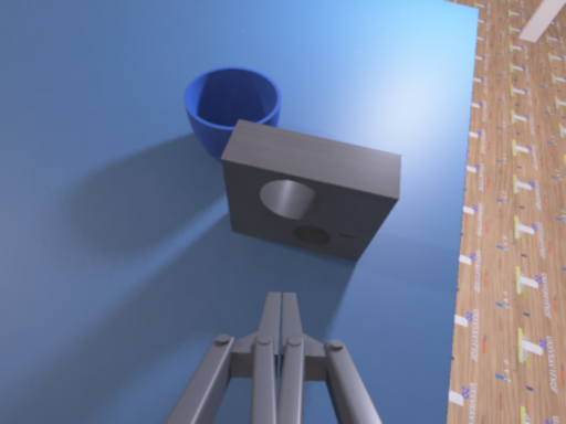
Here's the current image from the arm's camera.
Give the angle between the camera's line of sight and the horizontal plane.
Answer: about 58°
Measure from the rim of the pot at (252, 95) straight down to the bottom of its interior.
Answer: about 6.6 centimeters
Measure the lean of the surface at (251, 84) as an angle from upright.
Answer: about 3°
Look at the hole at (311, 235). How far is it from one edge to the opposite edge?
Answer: about 3.6 centimeters
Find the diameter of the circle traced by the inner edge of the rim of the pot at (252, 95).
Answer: about 9.7 centimeters
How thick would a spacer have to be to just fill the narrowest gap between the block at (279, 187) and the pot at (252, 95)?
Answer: about 3.3 centimeters
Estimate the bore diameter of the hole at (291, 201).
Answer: about 5.3 centimeters
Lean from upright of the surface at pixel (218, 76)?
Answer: about 2°
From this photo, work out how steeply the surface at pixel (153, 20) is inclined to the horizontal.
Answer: about 0°
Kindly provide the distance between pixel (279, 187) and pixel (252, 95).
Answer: about 15.9 centimeters
